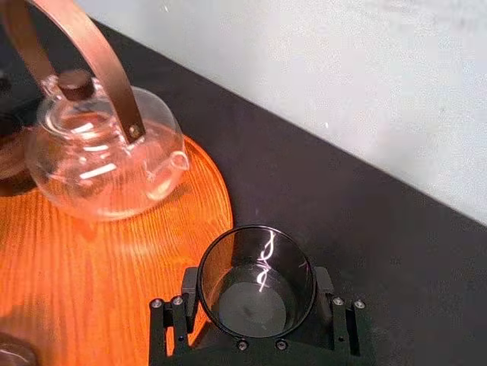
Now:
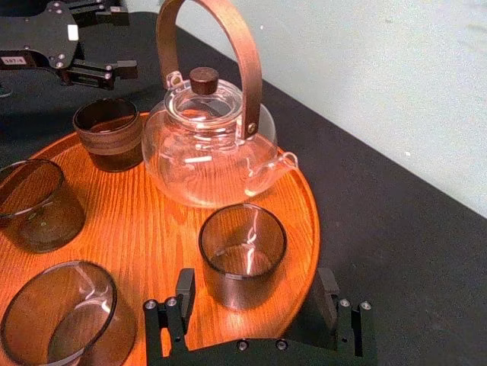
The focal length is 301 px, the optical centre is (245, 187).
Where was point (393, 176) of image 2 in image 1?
[312, 150]
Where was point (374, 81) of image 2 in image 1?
[279, 54]
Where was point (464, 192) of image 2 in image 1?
[379, 156]
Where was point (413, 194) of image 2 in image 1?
[332, 166]
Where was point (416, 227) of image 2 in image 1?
[334, 201]
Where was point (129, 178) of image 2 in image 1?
[32, 200]
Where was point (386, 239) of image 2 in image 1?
[305, 218]
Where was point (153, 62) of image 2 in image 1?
[55, 60]
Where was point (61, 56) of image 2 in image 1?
out of view
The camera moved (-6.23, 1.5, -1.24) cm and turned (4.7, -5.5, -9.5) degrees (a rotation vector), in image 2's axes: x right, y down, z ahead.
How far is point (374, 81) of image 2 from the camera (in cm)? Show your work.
In image 1: (279, 54)
Lens distortion: small
Without the rotation = (279, 54) rotated by (-4.7, 5.5, 9.5) degrees = (326, 90)
Shift in x = 326 - 374 = -48 px
Pixels from centre = 326 - 245 = 81 px
Depth = (focal length × move right - pixels from centre × move ahead) / shift = (301 × (-6.23) - 81 × (-1.24)) / (-48) = (-1875.23 - (-100.44)) / (-48) = -1774.79 / (-48) = 37.0 cm
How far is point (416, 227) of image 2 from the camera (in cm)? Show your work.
In image 1: (334, 201)
Lens distortion: small
Without the rotation = (334, 201) rotated by (-4.7, 5.5, 9.5) degrees = (361, 244)
Shift in x = 361 - 416 = -55 px
Pixels from centre = 361 - 245 = 116 px
Depth = (focal length × move right - pixels from centre × move ahead) / shift = (301 × (-6.23) - 116 × (-1.24)) / (-55) = (-1875.23 - (-143.84)) / (-55) = -1731.39 / (-55) = 31.5 cm
